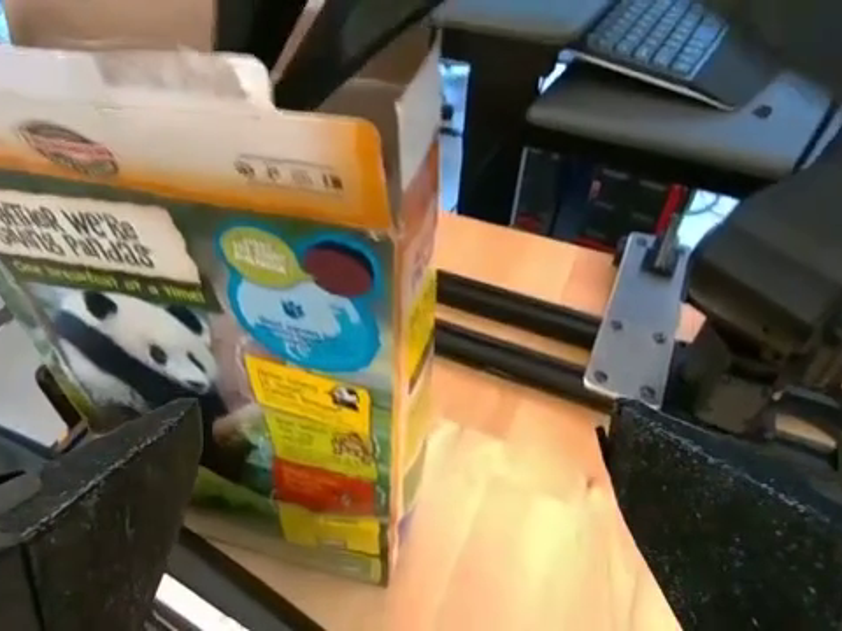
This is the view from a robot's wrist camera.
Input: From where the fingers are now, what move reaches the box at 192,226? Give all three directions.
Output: Left: 5.0 centimeters, up: 2.8 centimeters, forward: 4.9 centimeters
